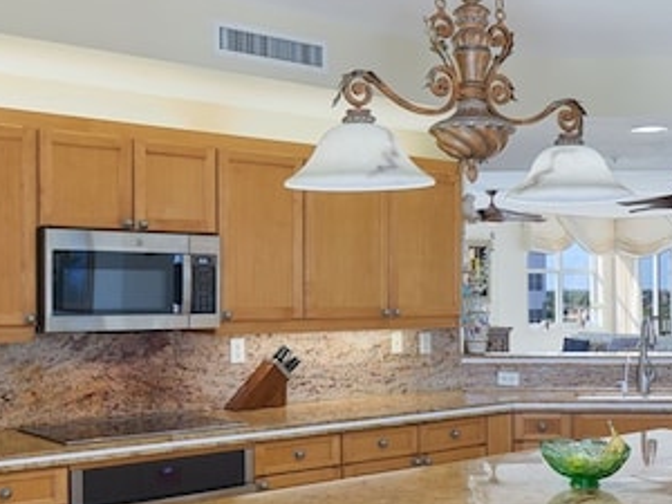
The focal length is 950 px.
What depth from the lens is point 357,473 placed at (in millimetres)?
4208

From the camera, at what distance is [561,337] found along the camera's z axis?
45.0 ft

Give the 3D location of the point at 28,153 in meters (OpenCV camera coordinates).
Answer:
(-1.18, -0.38, 3.84)

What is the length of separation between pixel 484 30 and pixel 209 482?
216 centimetres

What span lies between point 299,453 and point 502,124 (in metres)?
2.05

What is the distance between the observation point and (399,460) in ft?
14.3

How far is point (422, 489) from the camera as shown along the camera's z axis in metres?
2.61

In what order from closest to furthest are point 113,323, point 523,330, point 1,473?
1. point 1,473
2. point 113,323
3. point 523,330

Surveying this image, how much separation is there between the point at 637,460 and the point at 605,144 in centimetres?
314

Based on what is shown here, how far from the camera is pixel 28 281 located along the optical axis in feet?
12.5

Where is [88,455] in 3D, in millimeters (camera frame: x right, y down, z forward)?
(-889, 741, 3545)

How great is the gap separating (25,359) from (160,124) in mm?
1220

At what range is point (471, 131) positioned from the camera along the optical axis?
98.3 inches

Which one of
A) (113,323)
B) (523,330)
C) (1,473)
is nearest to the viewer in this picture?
(1,473)

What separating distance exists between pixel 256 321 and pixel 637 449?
1.92 meters

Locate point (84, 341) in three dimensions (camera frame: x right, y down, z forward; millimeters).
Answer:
(-1081, 391, 4257)

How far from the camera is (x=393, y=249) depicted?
491cm

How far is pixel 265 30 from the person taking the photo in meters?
4.13

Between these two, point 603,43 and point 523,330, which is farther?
point 523,330

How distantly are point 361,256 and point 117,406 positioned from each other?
1.36m

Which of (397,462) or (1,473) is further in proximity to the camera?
(397,462)

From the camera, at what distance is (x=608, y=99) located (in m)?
4.89
